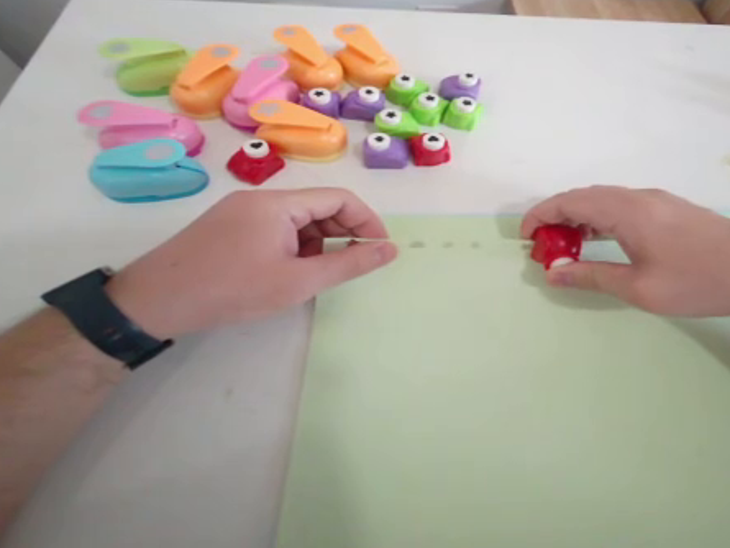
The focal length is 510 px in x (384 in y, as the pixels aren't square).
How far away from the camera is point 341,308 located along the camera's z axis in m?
0.313

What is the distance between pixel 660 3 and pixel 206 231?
1088mm

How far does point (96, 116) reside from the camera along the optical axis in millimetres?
331

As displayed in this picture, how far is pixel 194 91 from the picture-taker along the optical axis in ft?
1.153

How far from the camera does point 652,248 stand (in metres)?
0.238

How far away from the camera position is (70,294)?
0.834 feet

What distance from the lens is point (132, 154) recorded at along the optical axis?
12.51 inches

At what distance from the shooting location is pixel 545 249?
30.5cm

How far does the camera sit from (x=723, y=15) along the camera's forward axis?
75.0 cm

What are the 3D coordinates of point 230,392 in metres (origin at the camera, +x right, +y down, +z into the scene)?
(-0.067, 0.076, 0.319)

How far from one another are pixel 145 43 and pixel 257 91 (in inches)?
3.50

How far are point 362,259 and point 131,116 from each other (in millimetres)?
195

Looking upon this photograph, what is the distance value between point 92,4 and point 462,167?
37.8 cm

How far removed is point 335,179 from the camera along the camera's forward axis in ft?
1.206

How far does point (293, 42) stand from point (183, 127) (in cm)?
11.4

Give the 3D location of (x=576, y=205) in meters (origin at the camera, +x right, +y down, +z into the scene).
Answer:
(0.118, -0.048, 0.271)

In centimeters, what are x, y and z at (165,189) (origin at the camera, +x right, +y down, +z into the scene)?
(-12.5, -7.2, 34.3)
